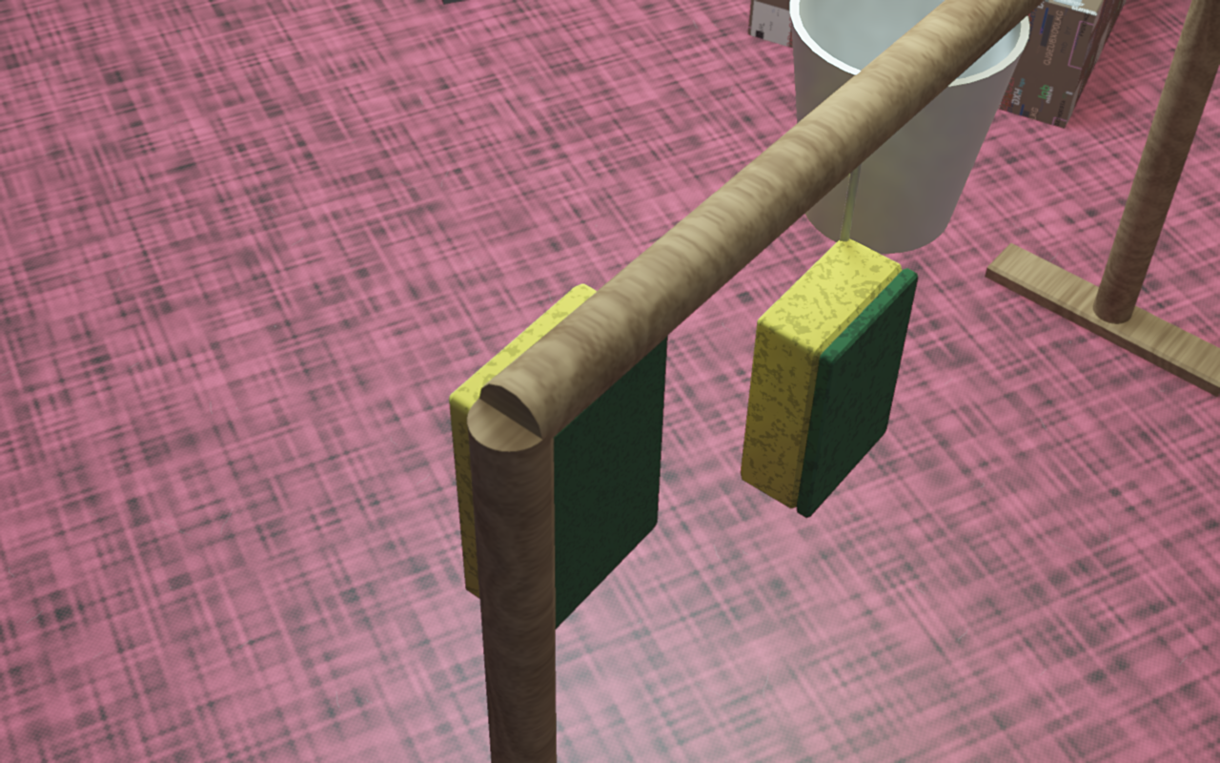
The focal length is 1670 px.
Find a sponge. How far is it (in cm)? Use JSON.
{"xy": [825, 375], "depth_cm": 57.1}
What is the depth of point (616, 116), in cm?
116.8
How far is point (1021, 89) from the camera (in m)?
1.161
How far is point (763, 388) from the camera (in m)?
0.597
